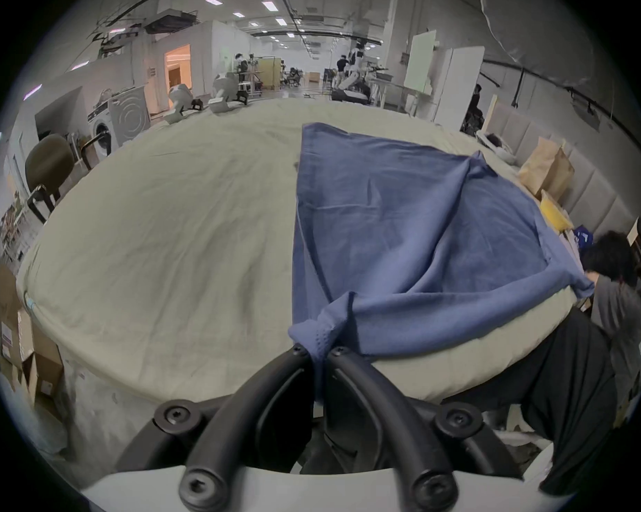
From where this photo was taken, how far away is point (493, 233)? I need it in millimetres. Roughly 207mm.
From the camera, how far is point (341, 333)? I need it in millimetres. Estimated at 104mm.
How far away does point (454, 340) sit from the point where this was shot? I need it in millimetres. Close to 111mm.
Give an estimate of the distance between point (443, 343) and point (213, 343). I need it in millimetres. Estimated: 151mm.
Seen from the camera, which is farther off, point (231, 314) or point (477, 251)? Point (477, 251) is more distant.
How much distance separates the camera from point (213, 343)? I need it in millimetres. That's 103mm.
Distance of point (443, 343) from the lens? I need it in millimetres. Roughly 109mm.
